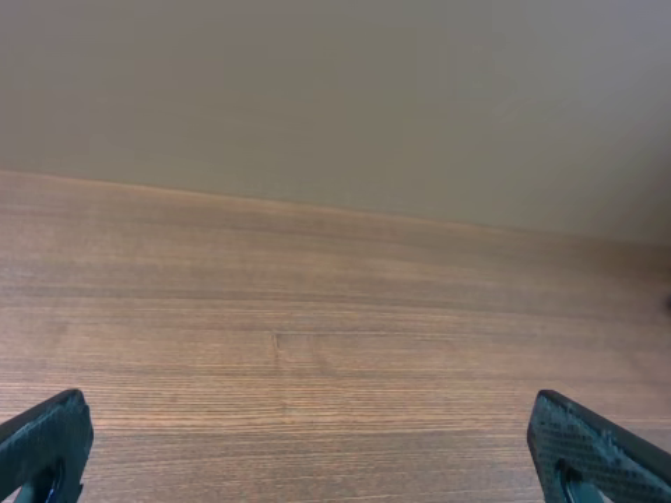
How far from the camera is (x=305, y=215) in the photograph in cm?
60.1

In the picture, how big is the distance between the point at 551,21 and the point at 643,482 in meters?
0.629

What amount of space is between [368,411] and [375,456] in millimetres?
37

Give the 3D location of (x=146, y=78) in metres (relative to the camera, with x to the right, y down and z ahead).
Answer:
(-0.218, -0.198, 0.509)

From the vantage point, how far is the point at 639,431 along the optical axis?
1.262ft

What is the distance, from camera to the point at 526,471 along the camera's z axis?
31.9cm

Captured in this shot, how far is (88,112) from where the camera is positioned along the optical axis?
20.27 inches

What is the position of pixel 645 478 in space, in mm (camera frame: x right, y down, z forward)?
(44, 32, 65)

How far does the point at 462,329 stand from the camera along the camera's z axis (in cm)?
45.5

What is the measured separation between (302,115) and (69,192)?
0.962ft

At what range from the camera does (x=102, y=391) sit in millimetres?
292

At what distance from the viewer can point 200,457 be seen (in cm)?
26.9

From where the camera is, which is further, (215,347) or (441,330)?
(441,330)

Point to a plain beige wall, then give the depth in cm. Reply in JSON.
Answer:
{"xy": [313, 84], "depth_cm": 55.1}

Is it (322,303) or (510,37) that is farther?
(510,37)

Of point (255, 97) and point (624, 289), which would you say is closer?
point (255, 97)

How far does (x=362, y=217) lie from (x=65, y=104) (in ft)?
1.289

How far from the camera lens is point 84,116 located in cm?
51.7
